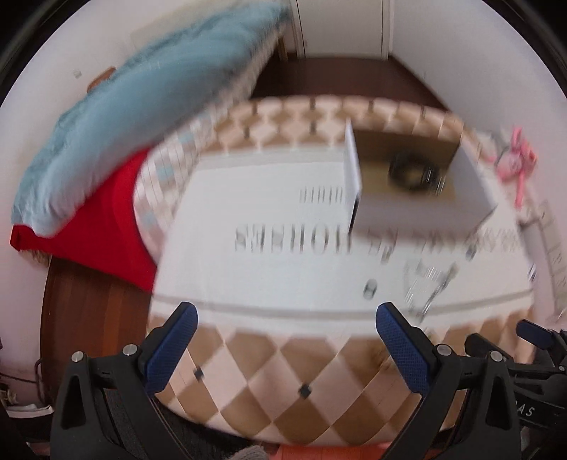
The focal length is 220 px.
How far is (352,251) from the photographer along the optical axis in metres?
0.239

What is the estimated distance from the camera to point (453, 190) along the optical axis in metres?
0.249

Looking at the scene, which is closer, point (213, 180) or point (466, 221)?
point (466, 221)

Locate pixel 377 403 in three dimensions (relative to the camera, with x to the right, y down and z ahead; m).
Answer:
(0.096, 0.168, 0.163)

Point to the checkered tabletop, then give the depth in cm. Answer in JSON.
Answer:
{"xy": [248, 371], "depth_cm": 19.8}

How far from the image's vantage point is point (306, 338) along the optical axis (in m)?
0.206

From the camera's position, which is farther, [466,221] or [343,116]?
[343,116]

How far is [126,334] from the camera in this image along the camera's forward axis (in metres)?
0.673

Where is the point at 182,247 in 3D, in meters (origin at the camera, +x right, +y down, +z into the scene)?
(-0.140, 0.010, 0.275)

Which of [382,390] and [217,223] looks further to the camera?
[217,223]

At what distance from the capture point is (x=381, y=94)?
1.113 metres

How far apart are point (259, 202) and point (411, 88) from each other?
1.726 metres

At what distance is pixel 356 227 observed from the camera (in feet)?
0.774

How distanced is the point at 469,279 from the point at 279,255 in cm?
24.5

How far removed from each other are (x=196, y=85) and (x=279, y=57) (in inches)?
74.56

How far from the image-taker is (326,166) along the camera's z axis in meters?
0.299

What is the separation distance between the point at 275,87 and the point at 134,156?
1363mm

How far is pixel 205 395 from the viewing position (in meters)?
0.188
